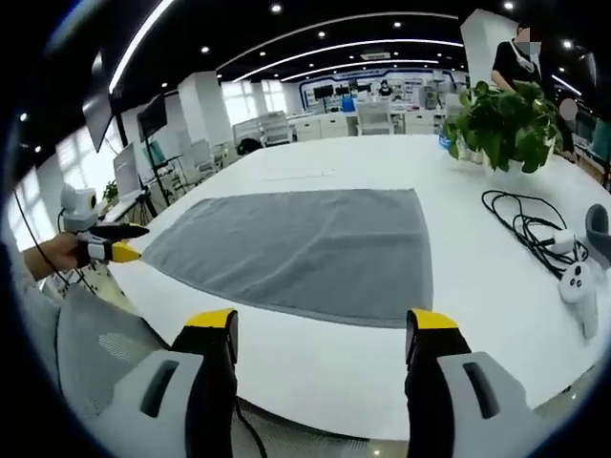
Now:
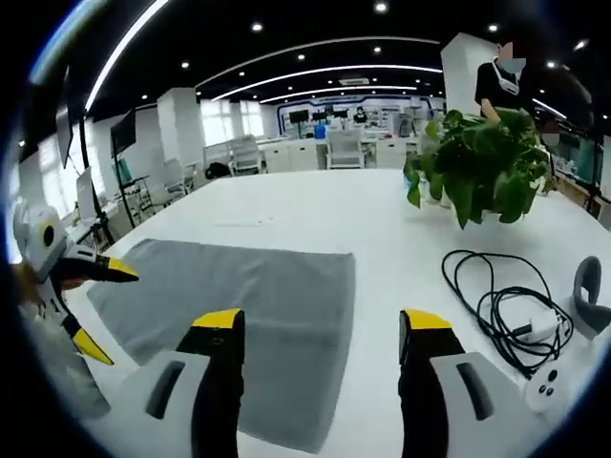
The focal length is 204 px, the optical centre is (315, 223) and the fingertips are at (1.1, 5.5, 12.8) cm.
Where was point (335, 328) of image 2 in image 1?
[417, 233]
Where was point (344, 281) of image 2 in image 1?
[413, 206]
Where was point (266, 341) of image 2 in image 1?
[363, 246]
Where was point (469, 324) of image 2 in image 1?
[508, 235]
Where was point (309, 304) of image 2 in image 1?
[391, 220]
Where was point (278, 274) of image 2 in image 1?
[359, 204]
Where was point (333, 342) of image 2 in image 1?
[418, 242]
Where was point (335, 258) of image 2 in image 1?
[400, 192]
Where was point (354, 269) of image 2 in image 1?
[418, 199]
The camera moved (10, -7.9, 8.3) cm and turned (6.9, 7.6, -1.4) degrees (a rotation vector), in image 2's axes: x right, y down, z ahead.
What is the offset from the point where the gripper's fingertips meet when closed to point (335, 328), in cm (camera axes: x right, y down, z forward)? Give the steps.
Match in image 1: (417, 233)
Lens distortion: too large to triangulate
Depth ≈ 24.4 cm
Right of the camera ≈ 2.7 cm
Down from the camera ≈ 14.1 cm
From the fingertips = (right, down, depth) - fingertips = (2.7, 14.1, 24.4) - (1.1, 5.5, 12.8) = (1.6, 8.6, 11.6) cm
Between the fingers? no
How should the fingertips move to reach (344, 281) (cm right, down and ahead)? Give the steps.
Match in image 1: (413, 206)
Lens distortion: too large to triangulate
Depth ≈ 32.4 cm
Right of the camera ≈ 4.9 cm
Down from the camera ≈ 9.6 cm
From the fingertips = (right, down, depth) - fingertips = (4.9, 9.6, 32.4) - (1.1, 5.5, 12.8) = (3.8, 4.1, 19.6) cm
Between the fingers? no
